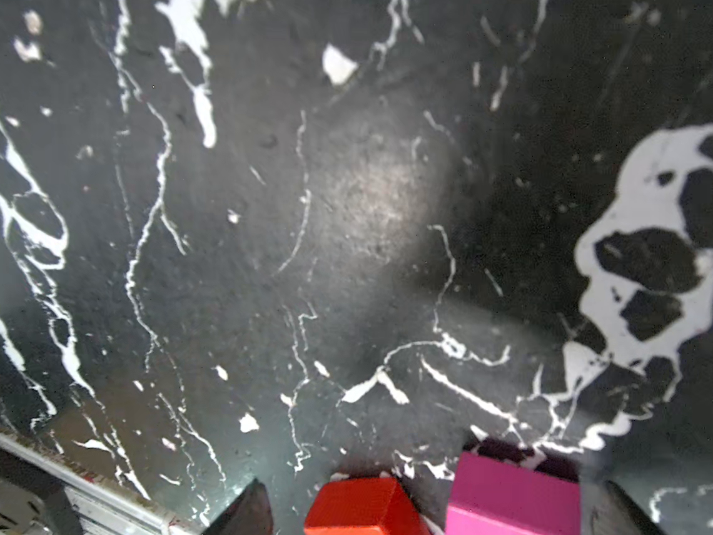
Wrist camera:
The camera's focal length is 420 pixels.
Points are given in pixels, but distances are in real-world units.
Question: how far is it pixel (525,301) to pixel (431,136)
Answer: 35 millimeters

Question: How much distance separates the camera from pixel (655,81)?
Answer: 53 millimeters

Question: what is distance of pixel (525,301) to the camera
Answer: 79 millimeters

Question: Roughly how far is pixel (655,81) from pixel (369,15) in the actual scene?
Answer: 45 millimeters

Question: I want to know how far pixel (405,3) is from the camera.
Answer: 64 millimeters

Question: Straight-line distance, pixel (437,279) to pixel (147,403)?
Answer: 128 millimeters

